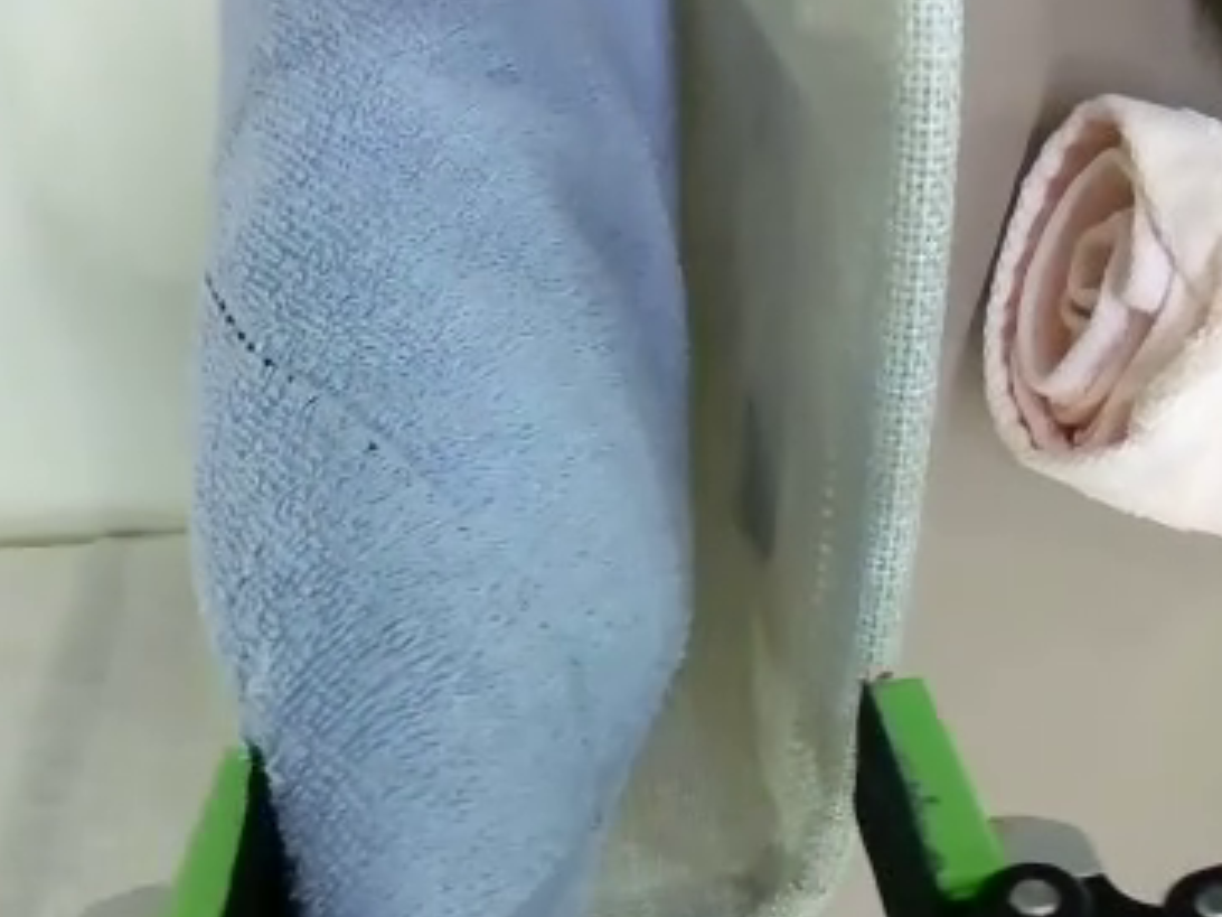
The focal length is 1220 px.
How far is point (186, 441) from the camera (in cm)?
28.9
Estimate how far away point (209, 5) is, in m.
0.242
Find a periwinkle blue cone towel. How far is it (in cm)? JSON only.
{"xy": [441, 522], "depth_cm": 13.4}
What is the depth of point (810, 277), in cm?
15.3
